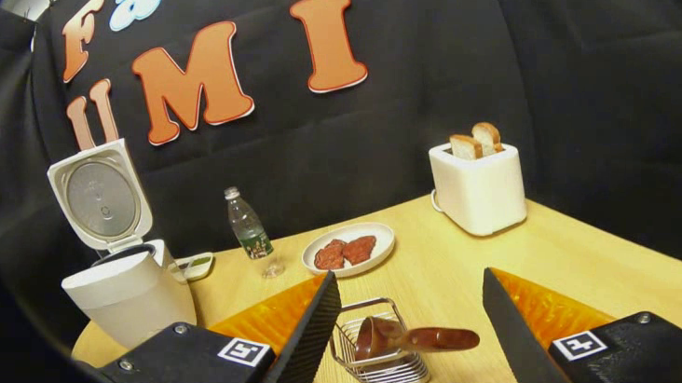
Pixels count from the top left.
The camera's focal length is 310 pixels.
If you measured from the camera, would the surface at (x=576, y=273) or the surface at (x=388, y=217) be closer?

surface at (x=576, y=273)

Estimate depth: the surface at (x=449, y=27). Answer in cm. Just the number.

68.1

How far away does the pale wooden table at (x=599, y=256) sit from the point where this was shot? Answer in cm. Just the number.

27.7

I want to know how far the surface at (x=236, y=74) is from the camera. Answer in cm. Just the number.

70.0

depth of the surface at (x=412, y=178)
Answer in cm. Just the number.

83.7

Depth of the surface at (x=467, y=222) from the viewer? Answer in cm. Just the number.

47.8

